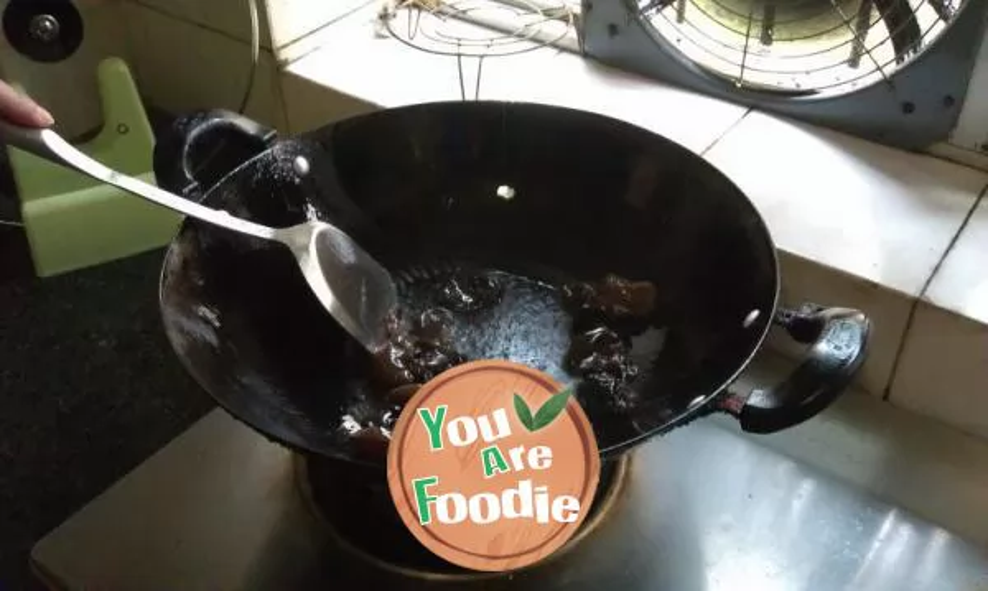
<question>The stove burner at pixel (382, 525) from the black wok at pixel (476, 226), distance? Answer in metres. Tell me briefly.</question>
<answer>roughly 0.23 m</answer>
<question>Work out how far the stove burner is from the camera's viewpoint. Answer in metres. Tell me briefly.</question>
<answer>About 0.94 m.</answer>
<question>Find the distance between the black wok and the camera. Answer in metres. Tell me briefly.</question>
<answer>Close to 1.08 m.</answer>
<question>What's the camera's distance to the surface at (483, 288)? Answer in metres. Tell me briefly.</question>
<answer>I'd say 1.05 m.</answer>
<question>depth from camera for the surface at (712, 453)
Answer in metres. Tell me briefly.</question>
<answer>I'd estimate 1.00 m.</answer>
